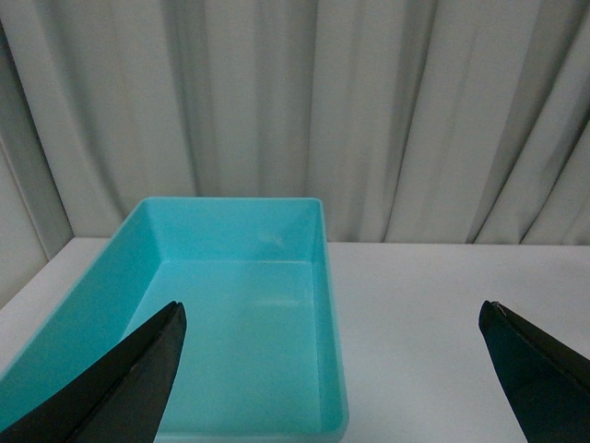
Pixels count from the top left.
Question: Quick sanity check: is the turquoise bin at pixel (236, 313) closer than 30cm to the end effector tips? Write 1 for yes and 0 for no.
Answer: 0

